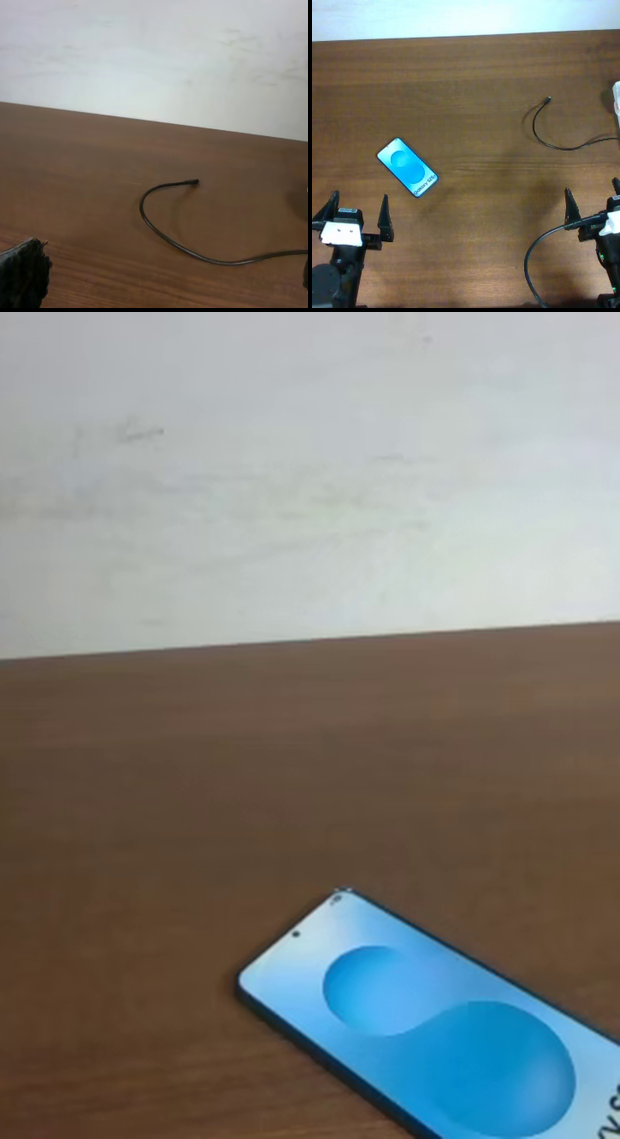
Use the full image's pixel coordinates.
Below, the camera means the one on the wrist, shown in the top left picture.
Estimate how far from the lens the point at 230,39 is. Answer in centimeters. 52.4 centimeters
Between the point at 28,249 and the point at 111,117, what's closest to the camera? the point at 28,249
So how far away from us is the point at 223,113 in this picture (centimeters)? 59.4 centimeters
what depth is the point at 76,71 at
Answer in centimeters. 64.0 centimeters
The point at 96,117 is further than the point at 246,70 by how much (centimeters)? 12.0 centimeters
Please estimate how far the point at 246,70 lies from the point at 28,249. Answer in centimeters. 54.2 centimeters
